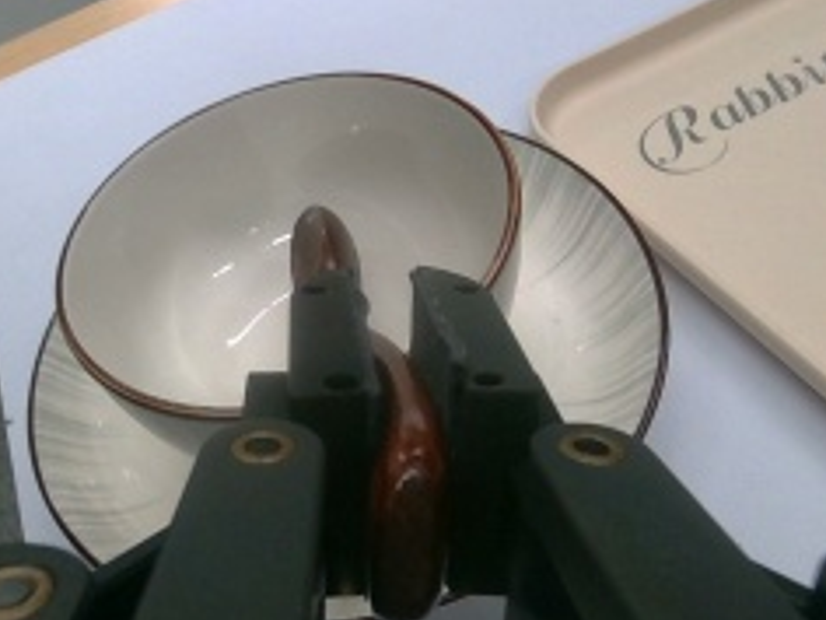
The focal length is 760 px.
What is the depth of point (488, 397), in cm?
8.4
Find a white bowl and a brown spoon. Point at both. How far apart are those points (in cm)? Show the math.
White bowl: at (365, 145), depth ≈ 21.7 cm
Brown spoon: at (407, 488), depth ≈ 8.6 cm
Offset in the image plane ≈ 7.5 cm
Depth offset = 21.7 − 8.6 = 13.1 cm
Distance = √(offset in the image plane² + depth offset²) = √(7.5² + 13.1²) = 15.1 cm
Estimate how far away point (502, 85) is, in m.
0.32
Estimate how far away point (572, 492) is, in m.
0.07
